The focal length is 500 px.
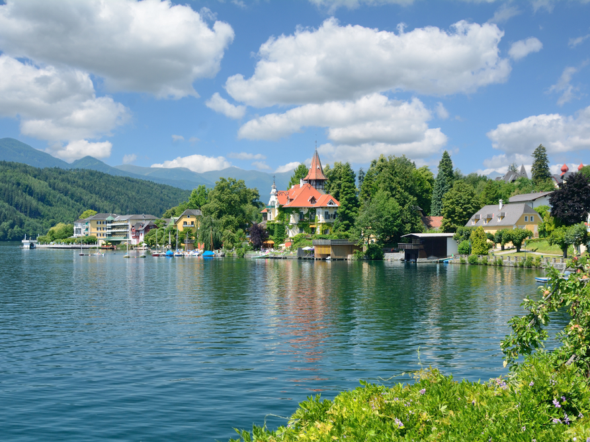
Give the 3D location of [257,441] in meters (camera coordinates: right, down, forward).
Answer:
(-0.60, 3.51, 8.00)

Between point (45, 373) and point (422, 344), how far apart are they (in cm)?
1639

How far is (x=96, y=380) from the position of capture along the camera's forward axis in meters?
18.0

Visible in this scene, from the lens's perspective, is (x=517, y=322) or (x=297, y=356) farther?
(x=297, y=356)

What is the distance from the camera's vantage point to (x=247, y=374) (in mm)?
18836

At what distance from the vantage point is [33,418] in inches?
565

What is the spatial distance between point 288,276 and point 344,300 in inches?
960

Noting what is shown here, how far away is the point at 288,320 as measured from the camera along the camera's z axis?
30982 mm

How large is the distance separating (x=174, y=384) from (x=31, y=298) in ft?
97.8

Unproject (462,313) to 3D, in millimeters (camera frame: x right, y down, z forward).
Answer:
(11047, 6141, 33615)

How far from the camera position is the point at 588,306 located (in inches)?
359

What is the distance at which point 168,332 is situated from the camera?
27248 millimetres

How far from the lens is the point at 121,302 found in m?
39.9

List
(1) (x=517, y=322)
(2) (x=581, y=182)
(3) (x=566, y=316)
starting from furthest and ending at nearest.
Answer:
1. (2) (x=581, y=182)
2. (3) (x=566, y=316)
3. (1) (x=517, y=322)

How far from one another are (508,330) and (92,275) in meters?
57.0

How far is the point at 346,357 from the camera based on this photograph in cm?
2143

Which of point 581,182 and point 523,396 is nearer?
point 523,396

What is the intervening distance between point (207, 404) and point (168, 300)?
2708cm

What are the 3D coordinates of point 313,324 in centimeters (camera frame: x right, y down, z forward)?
(112, 616, 3005)

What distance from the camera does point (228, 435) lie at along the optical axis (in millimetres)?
13125

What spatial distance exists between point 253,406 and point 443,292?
110 feet

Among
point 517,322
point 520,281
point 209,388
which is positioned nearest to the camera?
point 517,322

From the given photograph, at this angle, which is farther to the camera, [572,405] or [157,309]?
[157,309]
